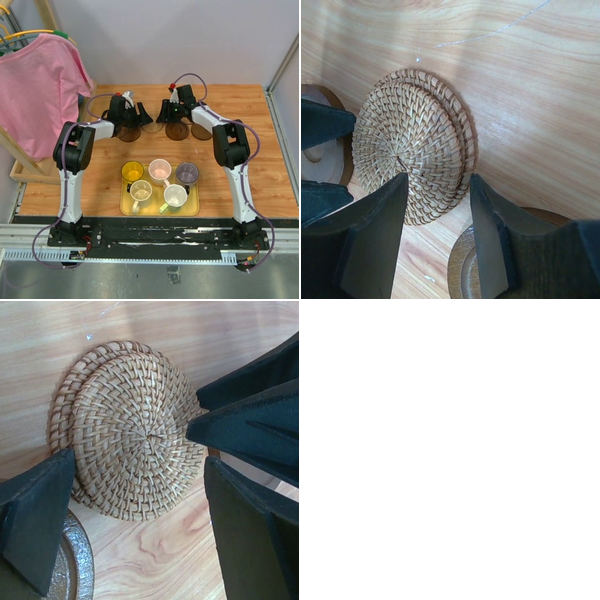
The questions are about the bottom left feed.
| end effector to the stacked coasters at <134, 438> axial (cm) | 2.0 |
